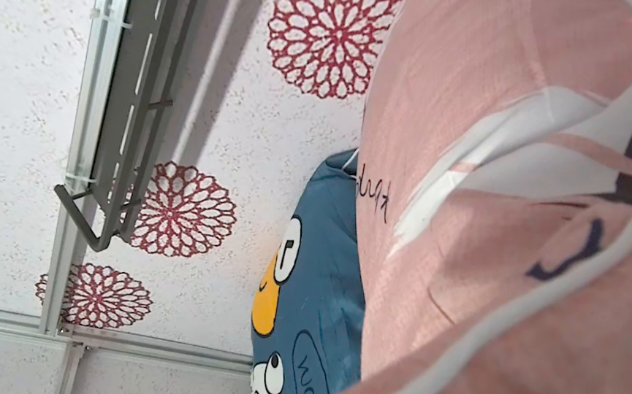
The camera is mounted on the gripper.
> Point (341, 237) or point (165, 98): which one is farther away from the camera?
point (341, 237)
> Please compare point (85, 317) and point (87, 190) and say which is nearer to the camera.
point (87, 190)
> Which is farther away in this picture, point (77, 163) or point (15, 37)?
point (77, 163)
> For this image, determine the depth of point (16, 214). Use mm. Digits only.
771
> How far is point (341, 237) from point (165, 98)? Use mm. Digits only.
280
